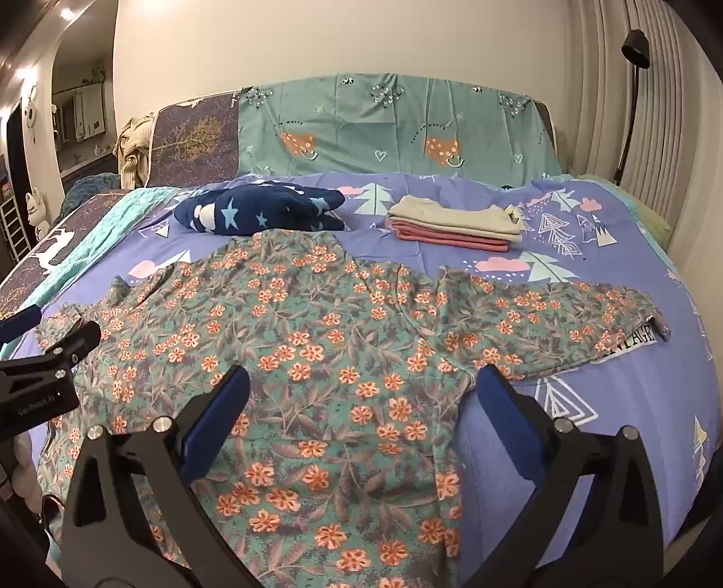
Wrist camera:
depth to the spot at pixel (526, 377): 21.7 cm.
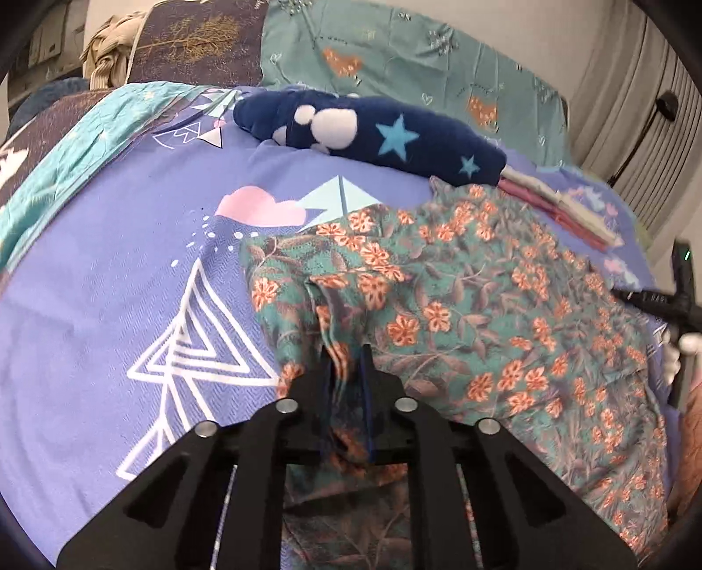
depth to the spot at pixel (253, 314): 14.0 cm.
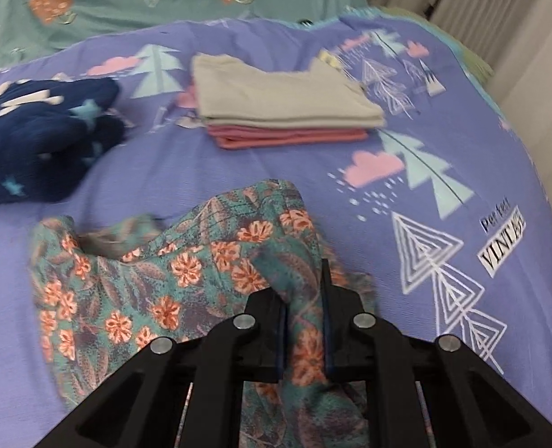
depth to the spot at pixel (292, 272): 9.9 cm.
